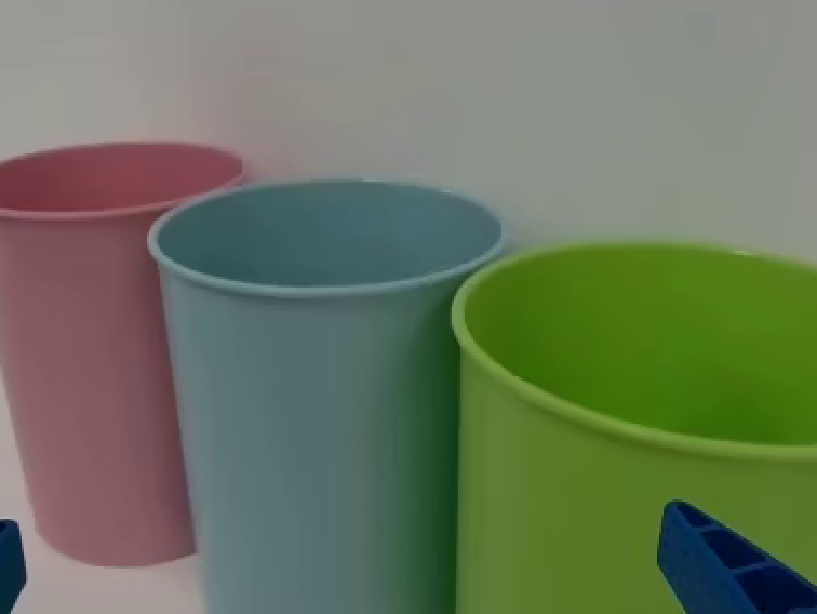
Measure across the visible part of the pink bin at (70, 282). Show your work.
True span ≈ 26.0 cm
Edge pixels: (100, 145), (100, 563)
Span in the image = 563 - 145 = 418 px
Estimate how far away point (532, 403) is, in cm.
24.5
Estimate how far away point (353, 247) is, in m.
0.464
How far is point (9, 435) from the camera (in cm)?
63.3
